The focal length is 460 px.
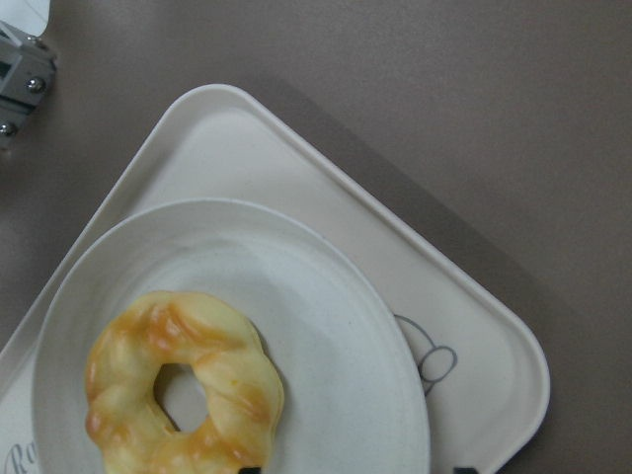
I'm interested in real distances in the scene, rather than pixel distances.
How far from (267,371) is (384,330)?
0.171 feet

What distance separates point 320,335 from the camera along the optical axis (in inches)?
7.79

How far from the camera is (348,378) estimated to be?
193 millimetres

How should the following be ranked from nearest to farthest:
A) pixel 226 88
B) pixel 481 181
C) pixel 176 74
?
pixel 481 181 → pixel 226 88 → pixel 176 74

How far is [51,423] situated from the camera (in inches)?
9.02

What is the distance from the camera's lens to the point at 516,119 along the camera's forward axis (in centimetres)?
19.0

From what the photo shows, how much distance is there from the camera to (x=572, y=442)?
174mm

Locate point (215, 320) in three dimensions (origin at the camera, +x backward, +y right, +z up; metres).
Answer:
(-0.192, -0.043, -0.036)

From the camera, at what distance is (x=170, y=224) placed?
214 millimetres

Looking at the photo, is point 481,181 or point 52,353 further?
point 52,353

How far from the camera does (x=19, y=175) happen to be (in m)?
0.284

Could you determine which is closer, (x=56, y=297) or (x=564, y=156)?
(x=564, y=156)

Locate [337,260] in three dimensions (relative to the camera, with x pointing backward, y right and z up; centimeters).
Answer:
(-19.3, 0.8, -1.0)

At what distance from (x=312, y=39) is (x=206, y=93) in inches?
2.30

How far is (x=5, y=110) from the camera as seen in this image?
0.882 ft

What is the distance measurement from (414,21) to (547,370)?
157mm

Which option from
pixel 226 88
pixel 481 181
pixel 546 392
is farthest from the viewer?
pixel 226 88

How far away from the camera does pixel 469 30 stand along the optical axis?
198 mm

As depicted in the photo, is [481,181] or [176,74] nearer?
[481,181]

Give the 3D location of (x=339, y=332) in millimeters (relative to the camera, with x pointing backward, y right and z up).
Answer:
(-195, 9, -41)

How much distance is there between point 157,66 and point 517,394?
23.9 centimetres

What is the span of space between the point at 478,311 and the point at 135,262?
0.162 meters

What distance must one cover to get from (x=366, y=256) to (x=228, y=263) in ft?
0.214
